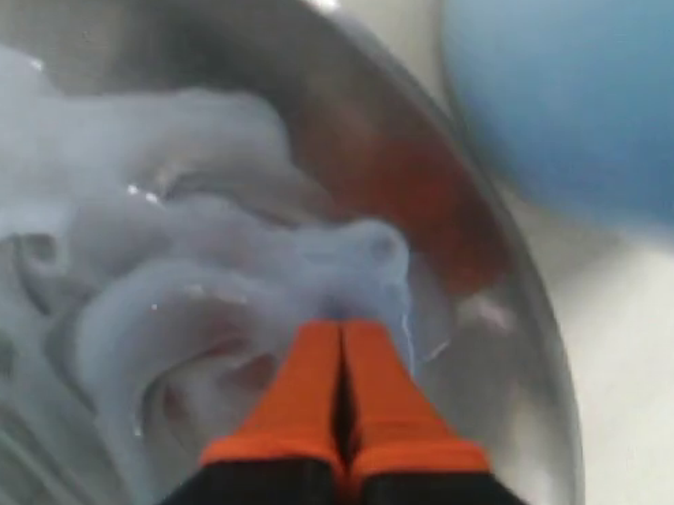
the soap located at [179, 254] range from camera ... 11.8 cm.
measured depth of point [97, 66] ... 10.6 cm.
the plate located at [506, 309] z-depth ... 13.7 cm.
